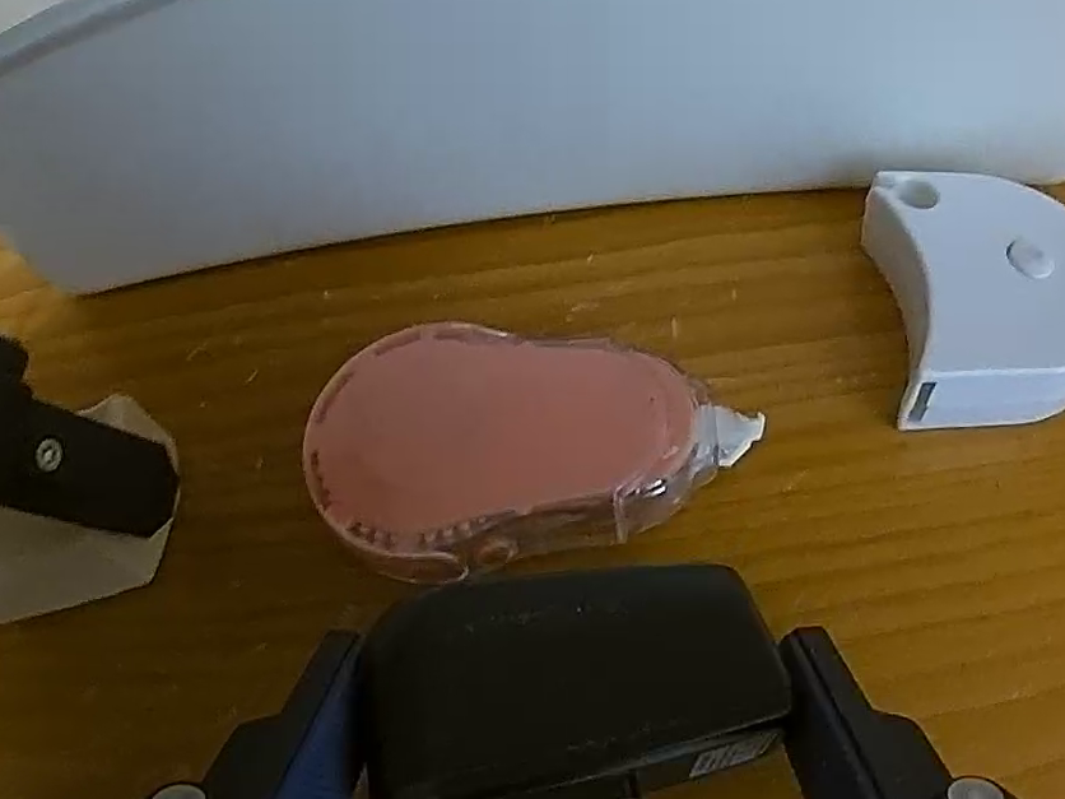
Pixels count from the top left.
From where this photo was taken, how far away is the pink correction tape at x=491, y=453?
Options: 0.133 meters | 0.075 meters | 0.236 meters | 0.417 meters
0.133 meters
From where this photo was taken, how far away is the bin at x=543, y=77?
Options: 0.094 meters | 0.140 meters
0.140 meters
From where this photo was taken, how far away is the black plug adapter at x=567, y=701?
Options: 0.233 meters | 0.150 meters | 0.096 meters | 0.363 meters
0.096 meters
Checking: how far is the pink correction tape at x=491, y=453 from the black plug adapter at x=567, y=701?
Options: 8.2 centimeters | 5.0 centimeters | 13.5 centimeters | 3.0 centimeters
5.0 centimeters
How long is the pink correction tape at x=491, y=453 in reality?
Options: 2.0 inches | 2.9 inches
2.9 inches
